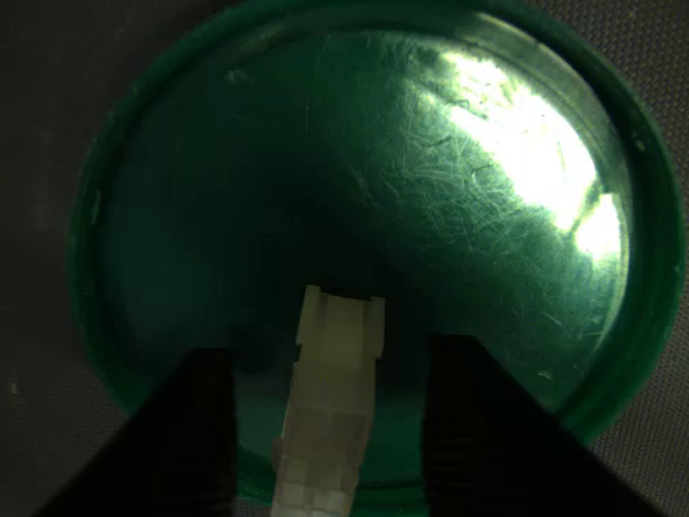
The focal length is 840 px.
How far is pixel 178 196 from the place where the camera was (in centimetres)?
13.2

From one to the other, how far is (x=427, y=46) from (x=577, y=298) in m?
0.048

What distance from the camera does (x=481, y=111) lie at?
0.125 metres

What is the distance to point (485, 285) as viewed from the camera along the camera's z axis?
137 millimetres

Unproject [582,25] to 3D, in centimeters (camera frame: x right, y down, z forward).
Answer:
(3.4, -3.3, 12.2)

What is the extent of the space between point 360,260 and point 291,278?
1.2 centimetres

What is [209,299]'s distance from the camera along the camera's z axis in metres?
0.139

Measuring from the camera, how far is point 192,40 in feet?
0.397

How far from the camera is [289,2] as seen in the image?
118 millimetres

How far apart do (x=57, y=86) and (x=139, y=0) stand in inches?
0.75

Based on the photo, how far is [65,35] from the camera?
12.6 cm

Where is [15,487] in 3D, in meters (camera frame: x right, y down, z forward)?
(-0.064, 0.045, 0.164)

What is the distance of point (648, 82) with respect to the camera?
0.126 meters

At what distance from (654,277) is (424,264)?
3.7 cm

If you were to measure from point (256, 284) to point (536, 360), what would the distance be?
0.049m

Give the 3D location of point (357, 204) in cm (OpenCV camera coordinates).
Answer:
(0.2, -0.8, 13.2)

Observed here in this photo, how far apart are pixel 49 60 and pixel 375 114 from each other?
5.0cm

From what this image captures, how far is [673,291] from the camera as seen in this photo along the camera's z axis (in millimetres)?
135
